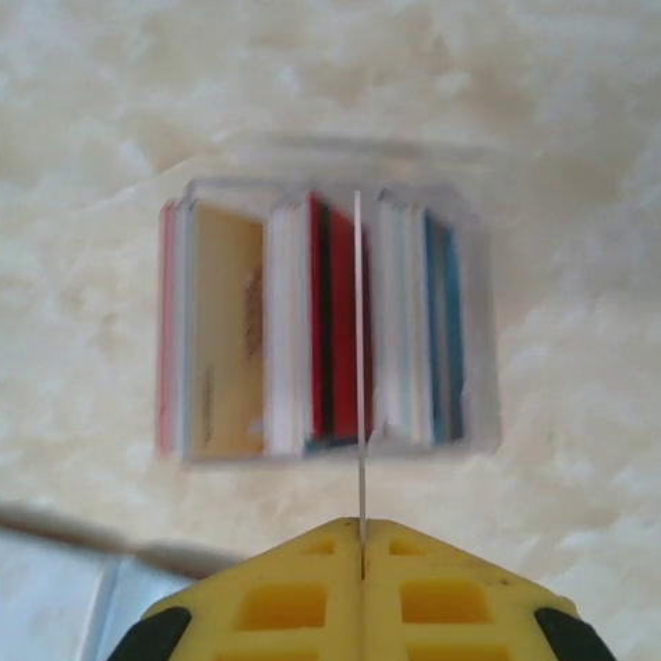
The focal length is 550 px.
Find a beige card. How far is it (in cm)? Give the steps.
Pixel: (226, 377)
Edges: (226, 211), (226, 458)
Apparent size = 458 − 211 = 247 px
Real size ≈ 8.5 cm
Distance = focal length × real size / apparent size = 550 × 8.5 / 247 = 18.9 cm
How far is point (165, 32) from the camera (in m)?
0.280
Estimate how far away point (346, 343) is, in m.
0.200
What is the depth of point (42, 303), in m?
0.265
